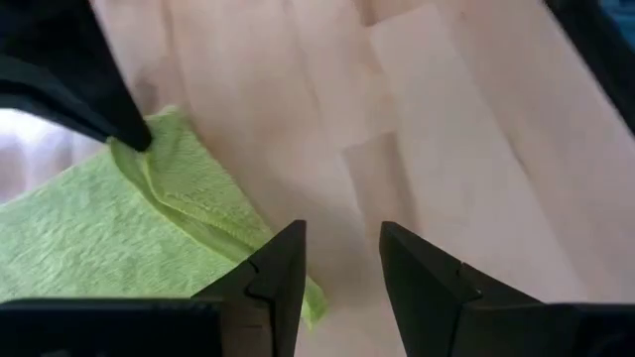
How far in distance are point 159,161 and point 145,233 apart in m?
0.045

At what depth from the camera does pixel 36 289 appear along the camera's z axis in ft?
0.645

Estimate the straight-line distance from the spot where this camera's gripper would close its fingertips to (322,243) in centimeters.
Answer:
6.2

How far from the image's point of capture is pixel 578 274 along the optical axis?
0.142 meters

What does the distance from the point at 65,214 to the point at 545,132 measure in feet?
0.929

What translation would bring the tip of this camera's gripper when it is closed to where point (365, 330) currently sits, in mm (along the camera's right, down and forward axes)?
(12, 54, 47)

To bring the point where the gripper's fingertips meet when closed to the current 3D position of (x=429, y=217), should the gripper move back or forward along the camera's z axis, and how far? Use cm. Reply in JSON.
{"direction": "forward", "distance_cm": 5.1}

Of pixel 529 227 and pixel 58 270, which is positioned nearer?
pixel 529 227

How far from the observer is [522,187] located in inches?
6.04

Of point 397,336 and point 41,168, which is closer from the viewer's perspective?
point 397,336

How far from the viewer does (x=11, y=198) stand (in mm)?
219

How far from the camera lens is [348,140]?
17.7cm

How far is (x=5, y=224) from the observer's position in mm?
208

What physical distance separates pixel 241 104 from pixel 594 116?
18.6 centimetres

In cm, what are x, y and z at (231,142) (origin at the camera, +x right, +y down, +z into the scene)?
(-5.3, -2.4, 19.3)

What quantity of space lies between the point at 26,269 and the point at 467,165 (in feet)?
0.889

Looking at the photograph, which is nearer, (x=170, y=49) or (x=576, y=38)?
(x=576, y=38)

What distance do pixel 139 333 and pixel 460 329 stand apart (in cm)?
5.3

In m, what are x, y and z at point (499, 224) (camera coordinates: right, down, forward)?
(0.086, 0.021, 0.153)

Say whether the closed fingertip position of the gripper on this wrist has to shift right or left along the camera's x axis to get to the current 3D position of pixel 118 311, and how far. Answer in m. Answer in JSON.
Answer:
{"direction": "left", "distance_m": 0.032}

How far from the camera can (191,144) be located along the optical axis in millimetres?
199

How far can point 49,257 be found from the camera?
0.659ft

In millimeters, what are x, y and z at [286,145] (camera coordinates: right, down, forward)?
(-20, -21, 185)

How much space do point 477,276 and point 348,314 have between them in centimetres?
10.4

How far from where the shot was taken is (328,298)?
163mm
